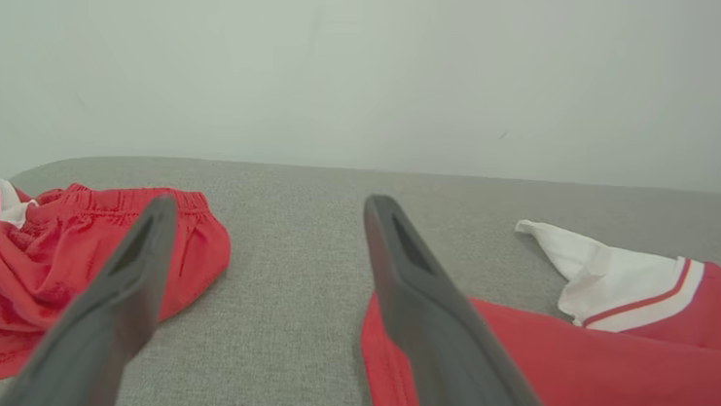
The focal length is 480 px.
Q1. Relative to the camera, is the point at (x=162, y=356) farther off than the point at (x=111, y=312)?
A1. Yes.

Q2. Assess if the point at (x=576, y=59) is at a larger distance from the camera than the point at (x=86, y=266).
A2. Yes.

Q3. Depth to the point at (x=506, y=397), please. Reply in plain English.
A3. Measured from the camera, the point at (x=506, y=397) is 6.9 cm away.

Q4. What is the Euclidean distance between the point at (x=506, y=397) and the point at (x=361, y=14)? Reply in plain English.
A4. Straight-line distance, the point at (x=506, y=397) to the point at (x=361, y=14): 58.8 cm.

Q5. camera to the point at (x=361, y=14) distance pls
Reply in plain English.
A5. The point at (x=361, y=14) is at a depth of 59.4 cm.

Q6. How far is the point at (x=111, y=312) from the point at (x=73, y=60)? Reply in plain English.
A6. The distance from the point at (x=111, y=312) to the point at (x=73, y=60) is 63.5 cm.

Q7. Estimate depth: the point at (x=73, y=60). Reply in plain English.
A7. Seen from the camera, the point at (x=73, y=60) lies at a depth of 56.3 cm.

